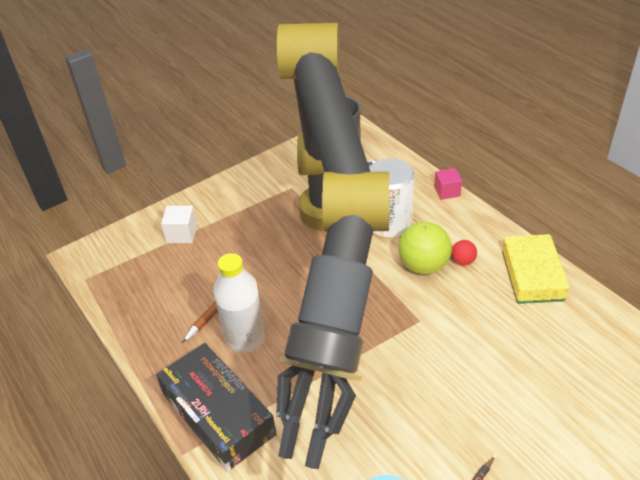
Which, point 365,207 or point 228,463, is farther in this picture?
point 228,463

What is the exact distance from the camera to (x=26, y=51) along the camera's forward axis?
3.527 meters

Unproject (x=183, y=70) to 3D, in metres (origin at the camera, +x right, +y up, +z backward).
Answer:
(-0.633, 0.786, -3.322)

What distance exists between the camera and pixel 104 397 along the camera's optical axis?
2060 millimetres

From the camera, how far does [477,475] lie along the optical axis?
2.785ft

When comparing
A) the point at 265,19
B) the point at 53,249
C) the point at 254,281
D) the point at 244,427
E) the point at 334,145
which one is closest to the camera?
the point at 334,145

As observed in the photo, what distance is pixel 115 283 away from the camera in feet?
3.655

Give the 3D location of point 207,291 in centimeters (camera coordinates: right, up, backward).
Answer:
(-17.2, -7.9, -109.2)

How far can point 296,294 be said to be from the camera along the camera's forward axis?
1.078m

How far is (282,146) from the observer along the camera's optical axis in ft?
4.412

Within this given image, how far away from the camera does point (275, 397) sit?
0.951m

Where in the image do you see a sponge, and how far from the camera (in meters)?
(534, 269), 1.046 meters

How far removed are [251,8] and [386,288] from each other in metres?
2.977

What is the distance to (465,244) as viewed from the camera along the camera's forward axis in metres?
1.081

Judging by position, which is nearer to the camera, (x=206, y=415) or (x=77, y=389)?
(x=206, y=415)

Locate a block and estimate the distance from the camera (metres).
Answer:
[179,224], 1.141 metres

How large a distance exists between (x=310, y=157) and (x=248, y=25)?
271.3cm

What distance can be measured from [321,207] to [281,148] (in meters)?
0.230

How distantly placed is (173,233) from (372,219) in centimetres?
48.1
